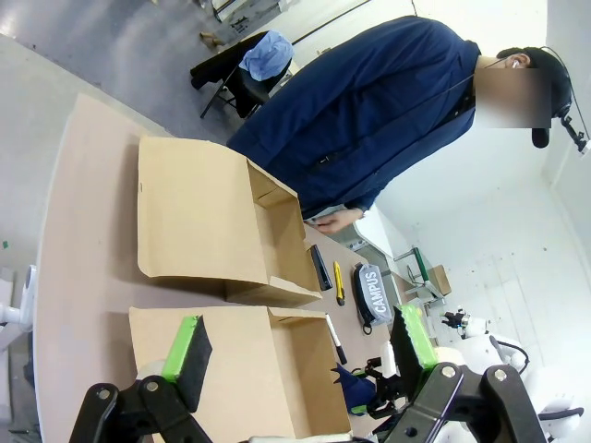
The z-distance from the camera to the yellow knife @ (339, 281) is 943 mm.
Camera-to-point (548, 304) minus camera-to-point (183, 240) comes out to 2164 mm.
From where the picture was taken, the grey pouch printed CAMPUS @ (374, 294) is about 1056 mm away.
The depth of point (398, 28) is 600 mm.
